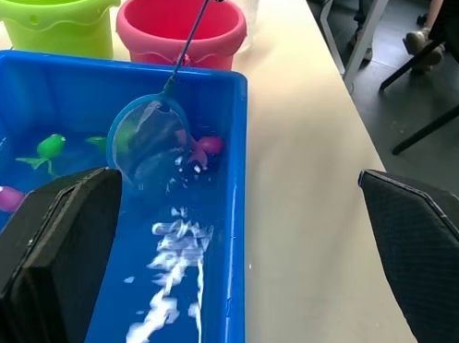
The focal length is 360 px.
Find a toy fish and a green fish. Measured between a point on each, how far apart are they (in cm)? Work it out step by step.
Toy fish: pixel (8, 197), depth ~ 22.6 cm
Green fish: pixel (50, 148), depth ~ 26.6 cm
Difference across the image ~ 3.3 cm
Depth difference = 26.6 - 22.6 = 4.0 cm
Distance = sqrt(difference across the image**2 + depth difference**2) = sqrt(3.3**2 + 4.0**2) = 5.2 cm
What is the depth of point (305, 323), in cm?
20.8
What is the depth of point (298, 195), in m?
0.28
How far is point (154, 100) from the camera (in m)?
0.23
